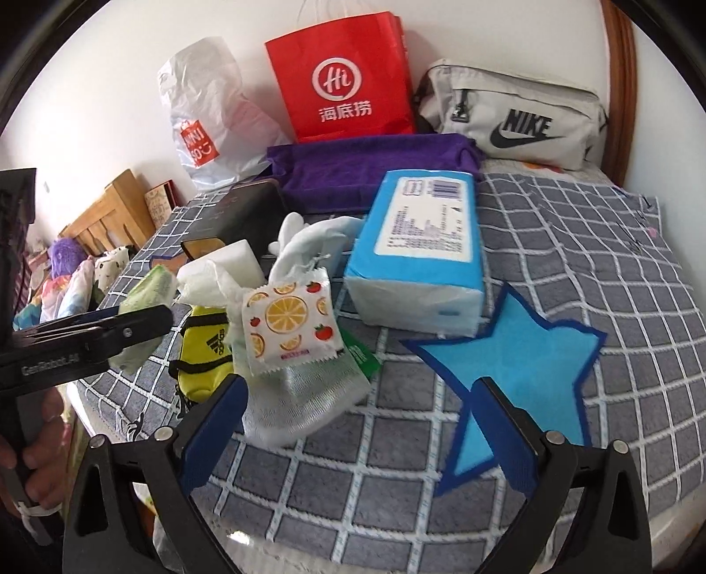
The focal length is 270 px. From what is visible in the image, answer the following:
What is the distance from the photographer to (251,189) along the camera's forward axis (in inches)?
11.50

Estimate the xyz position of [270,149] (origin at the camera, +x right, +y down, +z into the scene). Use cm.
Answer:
(-16.8, -28.7, 43.9)

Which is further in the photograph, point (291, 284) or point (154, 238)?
point (154, 238)

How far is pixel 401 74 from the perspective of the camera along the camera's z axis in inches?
12.93

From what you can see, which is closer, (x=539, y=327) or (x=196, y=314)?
(x=539, y=327)

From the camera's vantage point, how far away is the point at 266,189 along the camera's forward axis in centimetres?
29.2

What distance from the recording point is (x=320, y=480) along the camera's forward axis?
0.14 metres

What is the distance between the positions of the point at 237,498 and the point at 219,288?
164 mm

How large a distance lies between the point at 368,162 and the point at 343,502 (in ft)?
1.48

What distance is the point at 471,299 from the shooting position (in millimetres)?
157

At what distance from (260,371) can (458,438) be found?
131 mm

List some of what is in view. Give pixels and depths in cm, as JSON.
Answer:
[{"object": "sock", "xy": [305, 398], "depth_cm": 16.0}, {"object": "fruit sachet", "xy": [289, 322], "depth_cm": 17.3}]

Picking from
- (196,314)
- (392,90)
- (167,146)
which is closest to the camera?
(196,314)

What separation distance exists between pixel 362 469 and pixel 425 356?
0.286 feet

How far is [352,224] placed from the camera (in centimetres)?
23.4

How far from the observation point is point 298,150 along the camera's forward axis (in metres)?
0.46

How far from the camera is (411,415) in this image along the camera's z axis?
159mm

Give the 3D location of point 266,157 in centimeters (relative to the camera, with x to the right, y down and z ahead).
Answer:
(-18.0, -27.9, 45.7)
